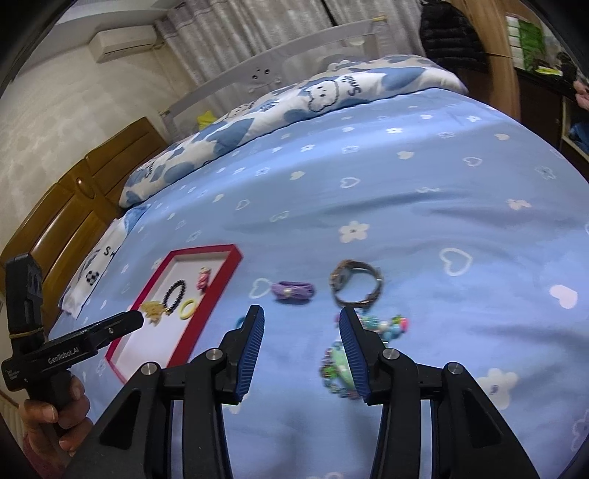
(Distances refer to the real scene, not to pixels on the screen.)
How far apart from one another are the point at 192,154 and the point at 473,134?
1.178m

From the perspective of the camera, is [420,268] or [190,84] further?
[190,84]

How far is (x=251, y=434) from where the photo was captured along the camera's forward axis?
0.523ft

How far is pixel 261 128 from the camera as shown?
89.8 centimetres

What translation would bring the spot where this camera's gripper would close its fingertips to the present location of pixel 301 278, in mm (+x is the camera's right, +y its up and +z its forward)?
(2, 4, 160)

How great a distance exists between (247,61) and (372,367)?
176.0 centimetres

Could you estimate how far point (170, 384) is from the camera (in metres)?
0.061

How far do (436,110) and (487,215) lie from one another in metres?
0.517

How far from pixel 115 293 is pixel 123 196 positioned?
0.985 metres

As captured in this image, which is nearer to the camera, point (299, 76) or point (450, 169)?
point (450, 169)

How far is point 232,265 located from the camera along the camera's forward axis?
35.1cm

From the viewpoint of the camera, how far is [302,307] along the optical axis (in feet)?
0.837

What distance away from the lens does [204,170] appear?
92.0 centimetres

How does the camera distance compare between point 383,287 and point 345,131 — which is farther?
point 345,131

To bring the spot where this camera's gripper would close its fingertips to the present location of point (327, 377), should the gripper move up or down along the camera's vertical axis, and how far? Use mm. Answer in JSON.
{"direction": "down", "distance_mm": 75}

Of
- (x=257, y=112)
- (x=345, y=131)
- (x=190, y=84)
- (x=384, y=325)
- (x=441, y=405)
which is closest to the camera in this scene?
(x=441, y=405)

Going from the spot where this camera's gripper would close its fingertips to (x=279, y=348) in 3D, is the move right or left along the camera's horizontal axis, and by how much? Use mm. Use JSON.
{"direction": "left", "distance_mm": 22}

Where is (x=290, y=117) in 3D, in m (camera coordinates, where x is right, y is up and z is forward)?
(-0.036, 0.589, 0.865)

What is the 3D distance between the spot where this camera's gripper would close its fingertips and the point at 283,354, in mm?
113

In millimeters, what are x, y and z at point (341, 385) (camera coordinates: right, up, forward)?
(37, -115, 170)

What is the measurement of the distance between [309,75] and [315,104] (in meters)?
0.671

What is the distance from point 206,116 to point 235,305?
5.744 ft

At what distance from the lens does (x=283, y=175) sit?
52.6 cm

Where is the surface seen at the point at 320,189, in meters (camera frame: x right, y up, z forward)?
(0.042, 0.120, 0.419)

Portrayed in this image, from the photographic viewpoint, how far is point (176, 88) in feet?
5.674

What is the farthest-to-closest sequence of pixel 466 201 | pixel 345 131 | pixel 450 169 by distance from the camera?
1. pixel 345 131
2. pixel 450 169
3. pixel 466 201

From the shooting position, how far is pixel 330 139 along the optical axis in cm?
58.9
